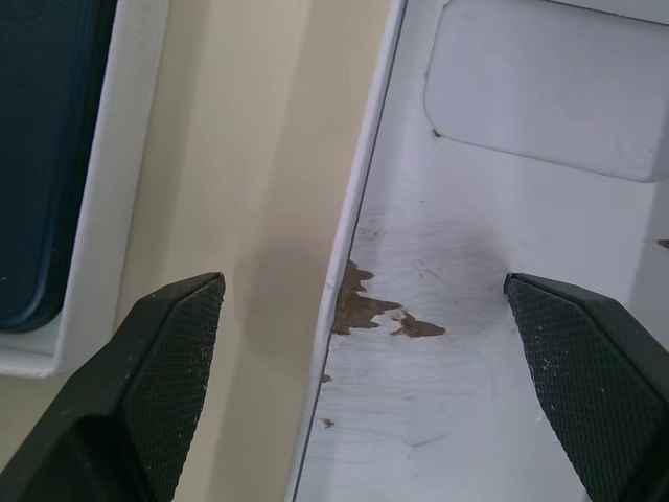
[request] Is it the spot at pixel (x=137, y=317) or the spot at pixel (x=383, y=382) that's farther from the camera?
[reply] spot at pixel (x=383, y=382)
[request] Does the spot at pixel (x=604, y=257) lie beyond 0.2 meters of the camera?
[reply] No.
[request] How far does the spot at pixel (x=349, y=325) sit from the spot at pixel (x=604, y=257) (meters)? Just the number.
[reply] 0.071
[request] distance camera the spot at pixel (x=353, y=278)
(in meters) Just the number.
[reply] 0.110
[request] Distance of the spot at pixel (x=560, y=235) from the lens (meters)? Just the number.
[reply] 0.109
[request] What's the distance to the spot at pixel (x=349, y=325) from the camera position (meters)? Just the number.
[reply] 0.109
